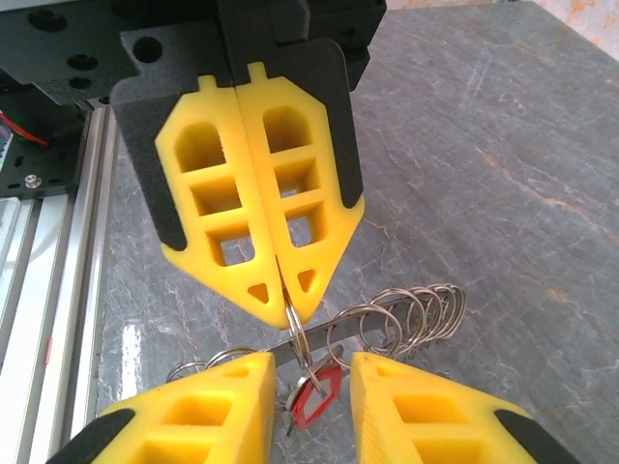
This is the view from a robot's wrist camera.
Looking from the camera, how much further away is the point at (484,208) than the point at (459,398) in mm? Roughly 301 millimetres.
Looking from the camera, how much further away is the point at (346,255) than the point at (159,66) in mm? Roughly 245 millimetres.
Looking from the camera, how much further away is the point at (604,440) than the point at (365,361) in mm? Roughly 163 millimetres.
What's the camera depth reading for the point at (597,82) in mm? Somewhere near 522 millimetres.
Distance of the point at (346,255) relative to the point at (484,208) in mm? Just about 150 millimetres.
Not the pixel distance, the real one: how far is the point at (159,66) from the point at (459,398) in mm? Approximately 92 millimetres.
